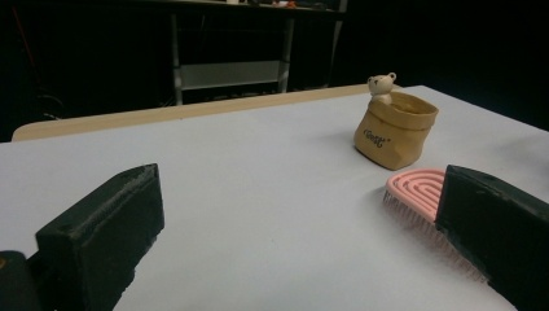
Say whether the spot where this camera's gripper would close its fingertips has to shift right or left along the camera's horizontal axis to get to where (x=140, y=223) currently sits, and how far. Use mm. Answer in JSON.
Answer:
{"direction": "left", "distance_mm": 45}

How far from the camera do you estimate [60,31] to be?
1.148 m

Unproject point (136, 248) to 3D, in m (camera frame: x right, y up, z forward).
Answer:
(-0.036, -0.024, 0.073)

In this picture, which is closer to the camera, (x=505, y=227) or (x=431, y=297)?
(x=505, y=227)

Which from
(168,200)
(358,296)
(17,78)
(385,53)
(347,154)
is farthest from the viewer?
(385,53)

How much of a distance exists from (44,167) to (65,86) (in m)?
1.216

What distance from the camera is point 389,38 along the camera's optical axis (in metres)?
1.322

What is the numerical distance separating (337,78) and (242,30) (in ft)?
2.188

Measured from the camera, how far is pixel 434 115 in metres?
0.322

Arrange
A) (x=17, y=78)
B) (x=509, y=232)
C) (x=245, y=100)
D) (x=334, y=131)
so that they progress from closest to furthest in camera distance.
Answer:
(x=509, y=232) < (x=334, y=131) < (x=245, y=100) < (x=17, y=78)

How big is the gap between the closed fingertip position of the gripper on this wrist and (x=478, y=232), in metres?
0.061

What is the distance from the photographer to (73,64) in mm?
1211

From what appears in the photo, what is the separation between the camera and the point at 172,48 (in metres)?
1.518

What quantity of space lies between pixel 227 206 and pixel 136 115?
282 mm

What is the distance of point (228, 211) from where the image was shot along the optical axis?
26.5 cm

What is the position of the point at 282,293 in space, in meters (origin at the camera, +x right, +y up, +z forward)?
(0.006, -0.099, 0.200)

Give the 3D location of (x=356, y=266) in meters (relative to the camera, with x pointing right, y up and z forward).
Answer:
(0.067, -0.090, 0.227)

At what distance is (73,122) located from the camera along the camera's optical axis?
0.415 m

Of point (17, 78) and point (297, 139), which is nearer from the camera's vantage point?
point (297, 139)

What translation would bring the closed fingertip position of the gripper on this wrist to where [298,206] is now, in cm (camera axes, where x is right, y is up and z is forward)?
(1.4, -4.3, 16.7)

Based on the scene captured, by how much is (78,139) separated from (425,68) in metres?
1.108

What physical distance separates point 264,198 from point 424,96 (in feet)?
1.758

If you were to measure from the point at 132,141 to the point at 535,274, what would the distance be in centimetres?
37.5

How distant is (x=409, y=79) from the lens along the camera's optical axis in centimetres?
112.5

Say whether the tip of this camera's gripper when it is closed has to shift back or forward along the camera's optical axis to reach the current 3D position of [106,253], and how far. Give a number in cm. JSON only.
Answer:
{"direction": "back", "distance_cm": 5.2}

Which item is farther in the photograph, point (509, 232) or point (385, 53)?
point (385, 53)

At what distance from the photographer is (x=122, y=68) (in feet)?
4.260
